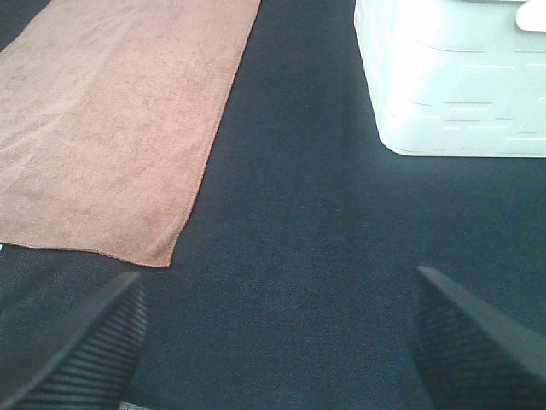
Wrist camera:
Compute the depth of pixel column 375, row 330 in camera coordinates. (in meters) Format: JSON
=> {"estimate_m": 0.355}
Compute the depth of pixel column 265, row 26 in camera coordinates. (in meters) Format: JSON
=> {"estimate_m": 0.649}
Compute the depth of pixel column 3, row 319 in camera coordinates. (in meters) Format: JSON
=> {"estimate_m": 0.353}
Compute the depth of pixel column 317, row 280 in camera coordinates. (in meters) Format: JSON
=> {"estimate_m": 0.383}
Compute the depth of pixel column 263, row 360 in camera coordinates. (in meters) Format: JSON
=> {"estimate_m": 0.338}
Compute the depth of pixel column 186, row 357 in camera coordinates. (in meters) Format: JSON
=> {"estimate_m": 0.338}
